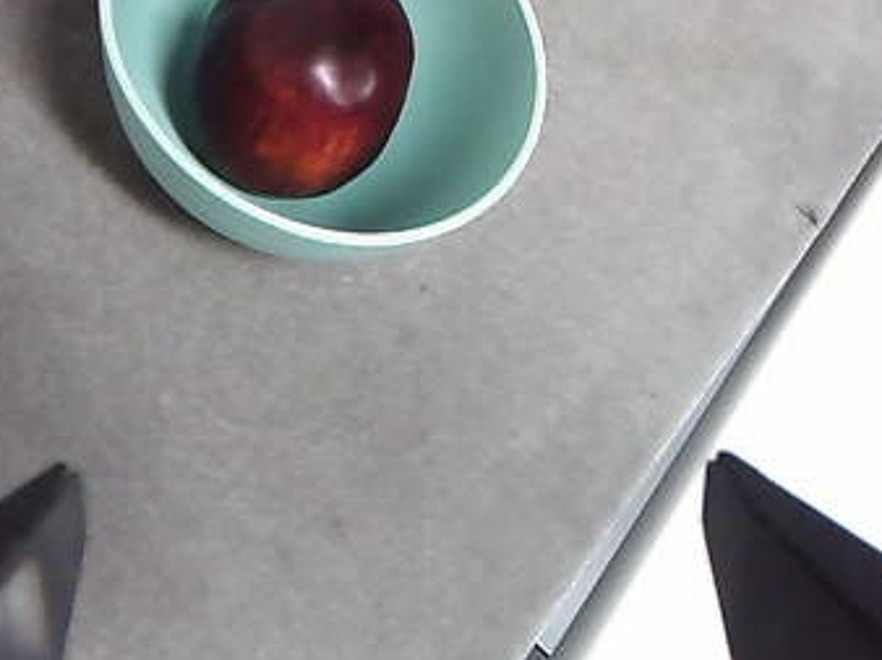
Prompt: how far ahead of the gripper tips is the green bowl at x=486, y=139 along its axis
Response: 22.1 cm

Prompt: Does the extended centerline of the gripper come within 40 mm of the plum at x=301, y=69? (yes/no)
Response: yes

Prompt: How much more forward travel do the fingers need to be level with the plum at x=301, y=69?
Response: 18.5 cm

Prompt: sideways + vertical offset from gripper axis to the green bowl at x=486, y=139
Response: right 2.4 cm / down 3.0 cm

